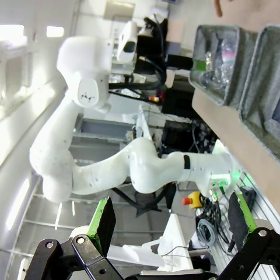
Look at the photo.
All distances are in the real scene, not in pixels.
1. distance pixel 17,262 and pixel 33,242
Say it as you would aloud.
Thirty-seven centimetres.
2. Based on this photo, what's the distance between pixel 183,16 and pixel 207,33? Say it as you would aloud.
Three hundred nine centimetres.
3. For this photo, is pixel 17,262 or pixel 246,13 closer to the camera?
Pixel 246,13.
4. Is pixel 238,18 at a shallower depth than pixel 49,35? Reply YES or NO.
YES.
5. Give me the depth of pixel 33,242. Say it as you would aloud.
Two hundred thirty-seven centimetres.
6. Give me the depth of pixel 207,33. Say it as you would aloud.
Sixty-seven centimetres.
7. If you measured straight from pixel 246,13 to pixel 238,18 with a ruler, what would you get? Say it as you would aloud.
Four centimetres.
